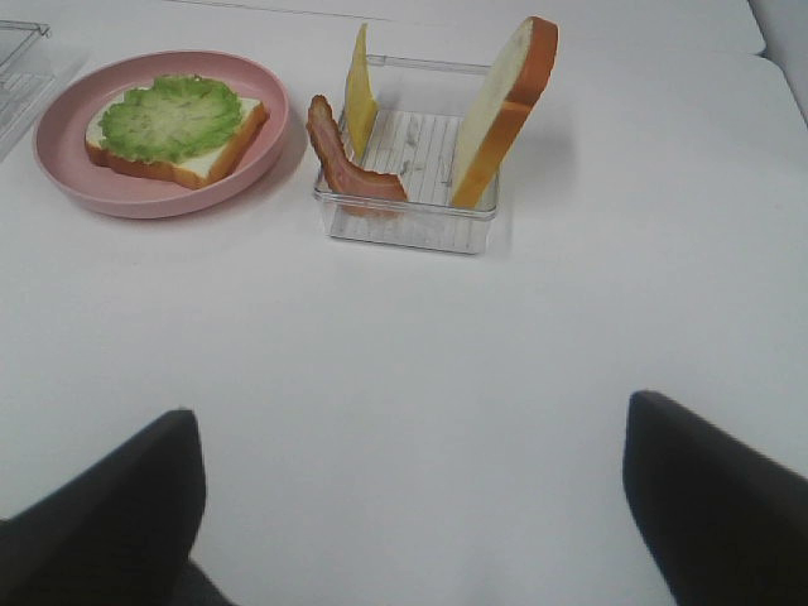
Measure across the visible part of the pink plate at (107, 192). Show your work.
Physical size ≈ 19.8 cm
Edges: (37, 157), (288, 112)
Size in the image = √((288 − 37)² + (157 − 112)²) = 255 px
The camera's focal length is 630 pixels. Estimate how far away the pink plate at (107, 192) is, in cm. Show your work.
Distance = focal length × physical size / size in the image = 630 × 19.8 / 255 = 48.9 cm
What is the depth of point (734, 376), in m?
0.407
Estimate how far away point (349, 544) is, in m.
0.338
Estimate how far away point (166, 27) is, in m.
0.677
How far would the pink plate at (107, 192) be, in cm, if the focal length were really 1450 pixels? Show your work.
Distance = focal length × physical size / size in the image = 1450 × 19.8 / 255 = 112.6 cm
